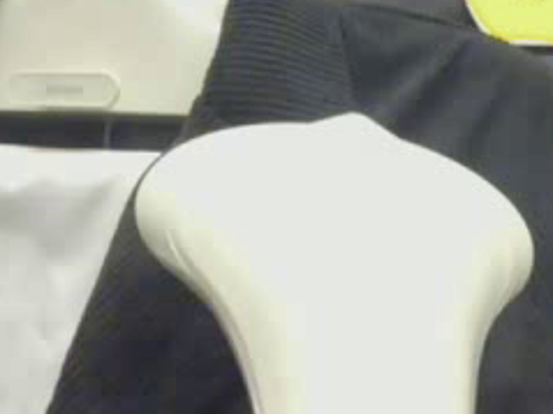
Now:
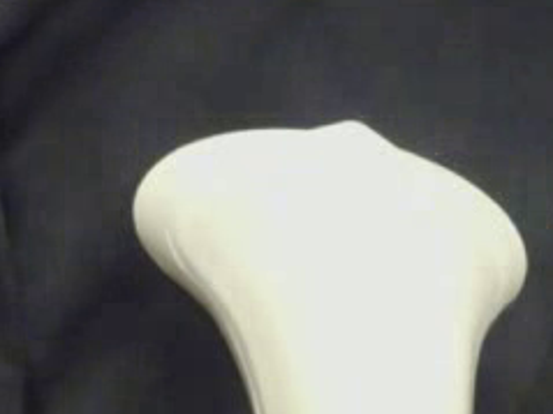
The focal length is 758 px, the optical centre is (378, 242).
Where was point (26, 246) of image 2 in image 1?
out of view
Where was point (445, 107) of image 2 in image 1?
out of view
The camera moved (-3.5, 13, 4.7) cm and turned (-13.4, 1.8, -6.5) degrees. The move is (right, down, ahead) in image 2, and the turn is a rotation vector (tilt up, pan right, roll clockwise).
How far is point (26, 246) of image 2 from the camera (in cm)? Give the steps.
In image 1: out of view, so can't triangulate
Depth ≈ 21.2 cm
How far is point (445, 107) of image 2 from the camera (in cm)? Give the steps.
In image 1: out of view, so can't triangulate
Depth ≈ 22.0 cm
